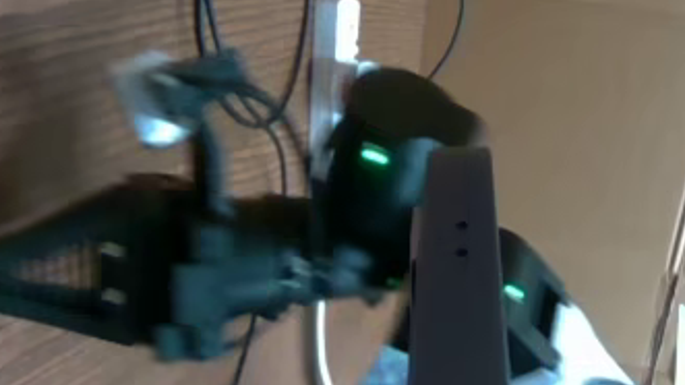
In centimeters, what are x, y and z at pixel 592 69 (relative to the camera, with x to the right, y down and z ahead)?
(36.3, -18.0, 94.1)

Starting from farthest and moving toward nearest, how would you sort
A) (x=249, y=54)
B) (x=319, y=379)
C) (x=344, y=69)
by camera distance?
(x=319, y=379)
(x=344, y=69)
(x=249, y=54)

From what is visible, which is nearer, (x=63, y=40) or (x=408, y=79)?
(x=408, y=79)

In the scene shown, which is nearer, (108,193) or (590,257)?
(108,193)

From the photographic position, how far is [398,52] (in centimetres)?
91.7

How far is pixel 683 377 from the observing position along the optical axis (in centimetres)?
99.2

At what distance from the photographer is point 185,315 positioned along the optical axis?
0.985ft

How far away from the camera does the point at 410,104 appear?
12.13 inches

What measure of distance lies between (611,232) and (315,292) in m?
0.774

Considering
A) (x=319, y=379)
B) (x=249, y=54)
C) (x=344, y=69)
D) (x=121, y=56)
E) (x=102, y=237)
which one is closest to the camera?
(x=102, y=237)

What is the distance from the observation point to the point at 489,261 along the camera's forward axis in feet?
0.311

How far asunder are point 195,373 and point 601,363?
12.68 inches

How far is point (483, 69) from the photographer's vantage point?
3.280ft

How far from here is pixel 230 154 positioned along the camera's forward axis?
54.7 cm

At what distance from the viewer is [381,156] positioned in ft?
0.987

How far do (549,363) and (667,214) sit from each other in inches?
28.51

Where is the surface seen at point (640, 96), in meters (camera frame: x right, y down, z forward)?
(0.430, -0.141, 0.924)

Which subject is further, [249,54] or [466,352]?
[249,54]

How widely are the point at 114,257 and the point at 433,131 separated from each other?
0.488ft

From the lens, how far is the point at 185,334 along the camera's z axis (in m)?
0.303

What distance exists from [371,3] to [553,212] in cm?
44.4

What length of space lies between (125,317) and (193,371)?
9.86 inches

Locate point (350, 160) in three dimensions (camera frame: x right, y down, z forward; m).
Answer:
(0.005, -0.014, 0.312)
